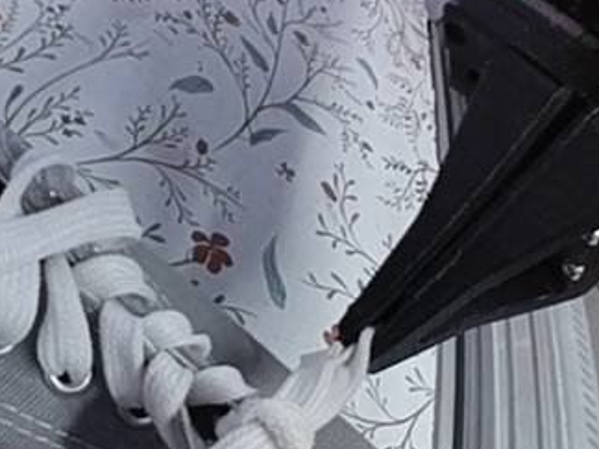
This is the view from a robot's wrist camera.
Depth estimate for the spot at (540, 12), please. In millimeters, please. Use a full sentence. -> The spot at (540, 12) lies at roughly 148 mm from the camera.
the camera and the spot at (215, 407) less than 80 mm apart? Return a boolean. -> False
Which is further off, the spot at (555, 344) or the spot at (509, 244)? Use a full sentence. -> For the spot at (555, 344) versus the spot at (509, 244), the deeper object is the spot at (555, 344).
